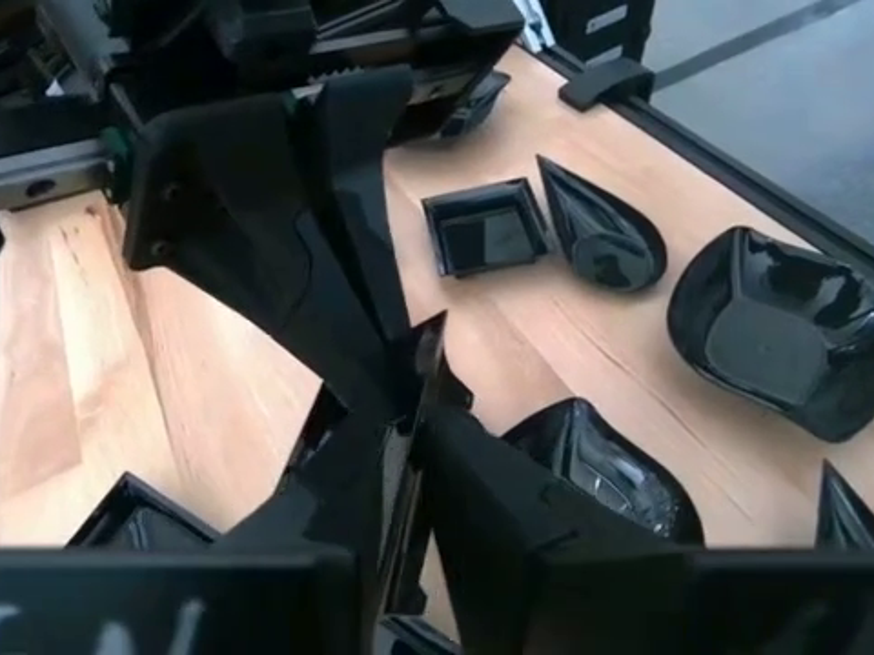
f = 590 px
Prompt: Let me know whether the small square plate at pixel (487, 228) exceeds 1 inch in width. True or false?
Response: true

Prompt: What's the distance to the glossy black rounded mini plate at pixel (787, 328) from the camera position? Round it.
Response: 10 inches

